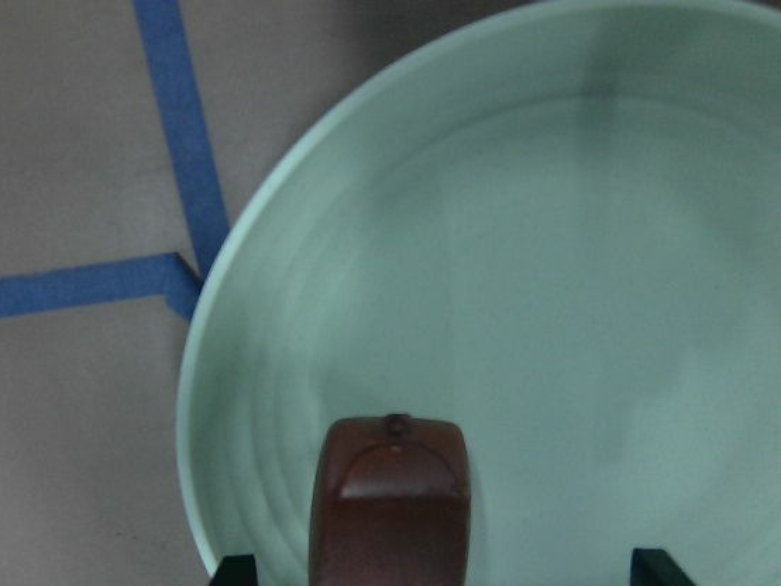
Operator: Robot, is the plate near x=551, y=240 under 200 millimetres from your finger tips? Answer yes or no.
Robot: Yes.
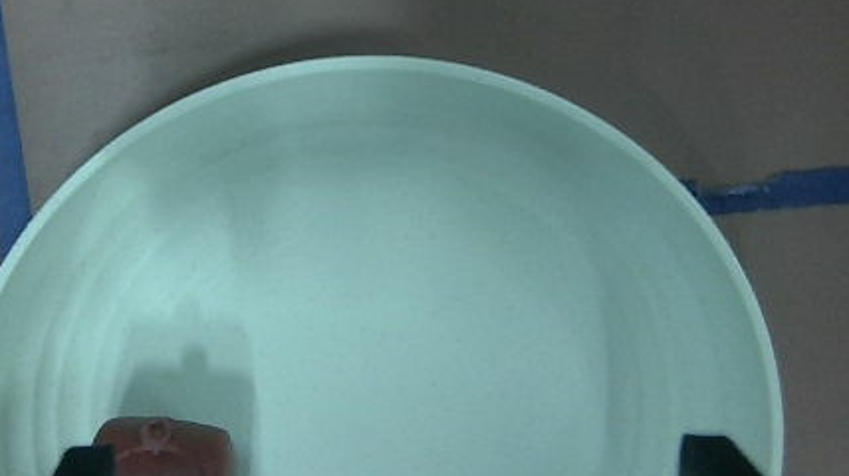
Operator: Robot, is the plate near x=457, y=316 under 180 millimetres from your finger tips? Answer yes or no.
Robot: Yes.
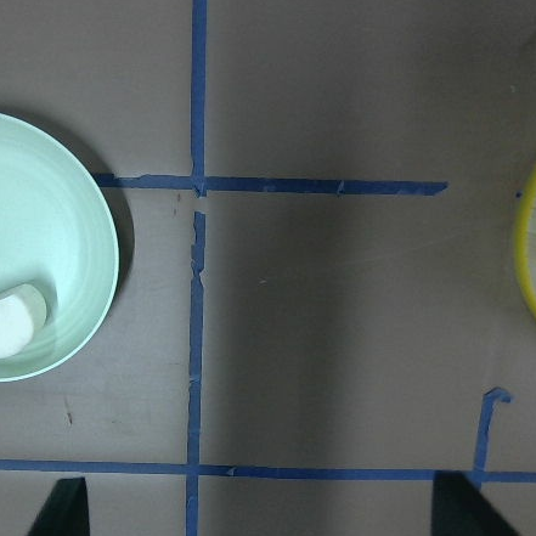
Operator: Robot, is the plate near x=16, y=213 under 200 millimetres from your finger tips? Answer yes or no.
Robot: No.
